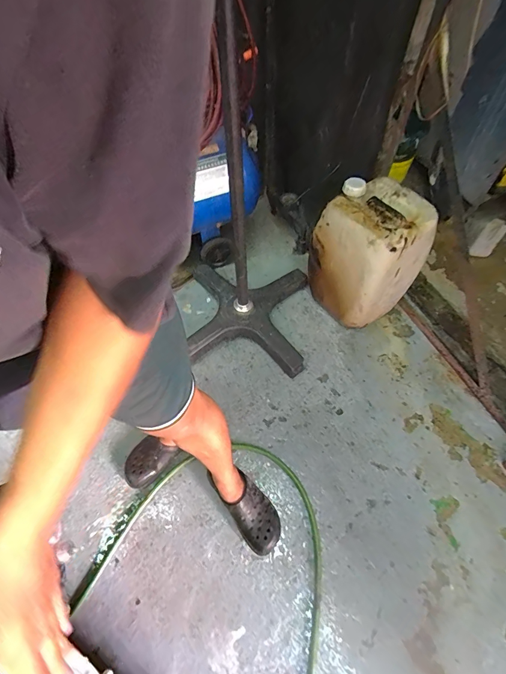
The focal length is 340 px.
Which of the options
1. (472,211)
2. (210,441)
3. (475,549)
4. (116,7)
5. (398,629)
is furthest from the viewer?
(472,211)

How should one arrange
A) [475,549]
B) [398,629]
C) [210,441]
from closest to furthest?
[210,441] → [398,629] → [475,549]

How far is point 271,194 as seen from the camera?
1701 mm

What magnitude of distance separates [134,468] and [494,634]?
103.5cm

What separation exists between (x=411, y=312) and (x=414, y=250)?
380 mm

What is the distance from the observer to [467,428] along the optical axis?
3.662 feet

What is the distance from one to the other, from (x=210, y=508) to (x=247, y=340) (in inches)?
22.79

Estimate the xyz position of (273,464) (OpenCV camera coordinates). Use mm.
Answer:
(64, 396, 1061)

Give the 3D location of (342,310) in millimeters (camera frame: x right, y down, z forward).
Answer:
(319, -95, 1220)

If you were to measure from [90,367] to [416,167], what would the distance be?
2129mm

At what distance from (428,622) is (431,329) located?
0.90m

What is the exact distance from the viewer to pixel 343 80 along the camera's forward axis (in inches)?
41.41

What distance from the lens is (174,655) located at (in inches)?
32.85

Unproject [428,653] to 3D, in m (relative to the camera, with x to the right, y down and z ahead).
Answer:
(0.435, 0.784, 0.846)

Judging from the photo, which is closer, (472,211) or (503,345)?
(503,345)

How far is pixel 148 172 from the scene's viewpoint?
0.540 feet

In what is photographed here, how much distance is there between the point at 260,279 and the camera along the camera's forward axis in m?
1.52

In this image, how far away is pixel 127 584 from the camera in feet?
2.98

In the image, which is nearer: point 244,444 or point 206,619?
point 206,619

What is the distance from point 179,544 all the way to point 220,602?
0.18 metres

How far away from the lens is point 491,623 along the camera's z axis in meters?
0.87

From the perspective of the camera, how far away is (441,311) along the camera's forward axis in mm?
1349

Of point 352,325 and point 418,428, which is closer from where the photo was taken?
point 418,428
